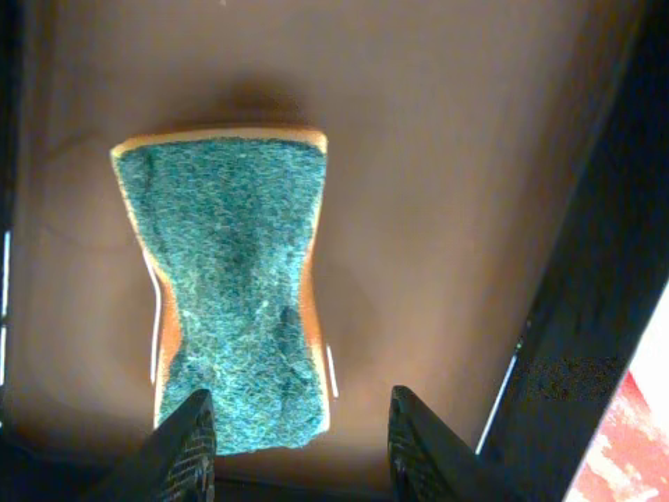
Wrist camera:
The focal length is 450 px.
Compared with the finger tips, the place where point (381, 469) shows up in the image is lower.
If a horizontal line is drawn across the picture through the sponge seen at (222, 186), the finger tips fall below it.
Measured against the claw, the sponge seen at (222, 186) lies left.
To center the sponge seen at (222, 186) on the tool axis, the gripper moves 1.9 cm left and 3.8 cm up.
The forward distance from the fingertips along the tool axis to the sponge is 3.4 cm.
